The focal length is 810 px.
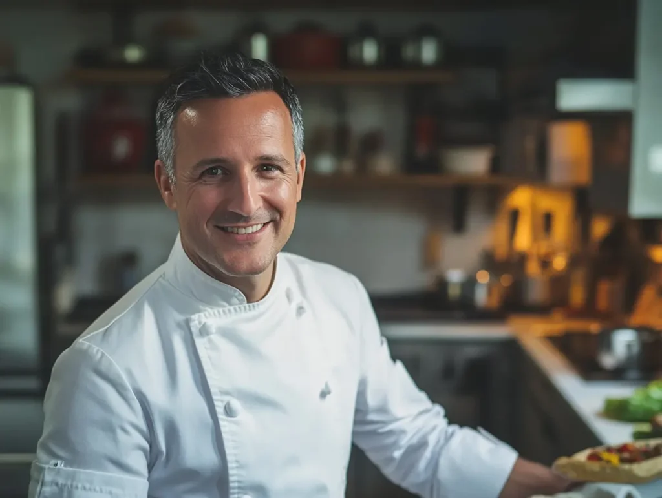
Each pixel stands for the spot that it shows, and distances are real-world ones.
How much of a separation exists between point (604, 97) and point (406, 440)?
1.39m

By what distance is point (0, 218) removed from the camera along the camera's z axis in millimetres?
3789

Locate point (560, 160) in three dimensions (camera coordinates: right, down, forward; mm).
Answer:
(887, -342, 3139)

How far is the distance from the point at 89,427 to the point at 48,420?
0.07 m

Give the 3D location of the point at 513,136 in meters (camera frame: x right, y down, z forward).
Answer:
(0.83, -0.51, 3.69)

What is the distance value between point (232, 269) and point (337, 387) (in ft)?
1.10

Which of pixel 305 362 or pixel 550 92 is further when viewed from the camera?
pixel 550 92

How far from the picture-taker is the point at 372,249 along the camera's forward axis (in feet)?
13.4

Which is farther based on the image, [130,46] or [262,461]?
[130,46]

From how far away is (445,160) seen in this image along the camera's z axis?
3770mm

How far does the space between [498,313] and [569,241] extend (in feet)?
1.80

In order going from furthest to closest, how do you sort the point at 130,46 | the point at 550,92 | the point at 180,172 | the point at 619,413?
the point at 130,46, the point at 550,92, the point at 619,413, the point at 180,172

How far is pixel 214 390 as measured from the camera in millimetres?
1279

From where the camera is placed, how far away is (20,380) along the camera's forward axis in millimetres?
3799

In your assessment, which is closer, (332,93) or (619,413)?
(619,413)

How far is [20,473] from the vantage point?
5.75ft

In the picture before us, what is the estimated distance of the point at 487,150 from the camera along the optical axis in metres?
3.75

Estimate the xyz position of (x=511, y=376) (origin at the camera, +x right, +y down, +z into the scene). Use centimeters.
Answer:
(75, 53, 339)

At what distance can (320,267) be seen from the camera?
1.61 m

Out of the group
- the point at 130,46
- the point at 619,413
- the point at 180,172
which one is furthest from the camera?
the point at 130,46

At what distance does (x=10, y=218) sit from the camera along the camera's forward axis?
12.4 ft

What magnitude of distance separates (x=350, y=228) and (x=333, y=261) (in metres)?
0.19

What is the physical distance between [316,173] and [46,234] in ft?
4.38
